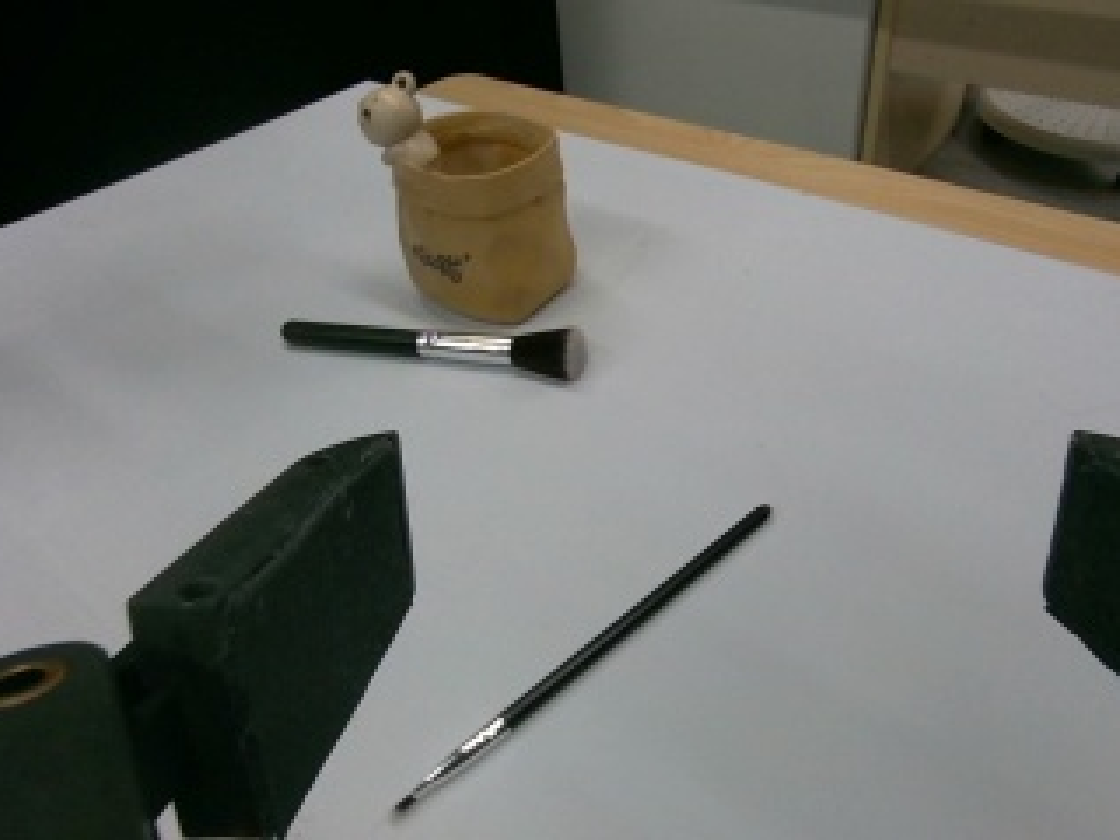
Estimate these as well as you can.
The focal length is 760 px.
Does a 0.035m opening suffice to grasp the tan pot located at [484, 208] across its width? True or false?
False.
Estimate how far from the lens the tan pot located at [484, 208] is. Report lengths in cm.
32.1cm.
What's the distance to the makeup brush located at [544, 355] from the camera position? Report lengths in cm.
32.6cm.
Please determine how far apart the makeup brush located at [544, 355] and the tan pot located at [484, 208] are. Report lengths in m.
0.067m.
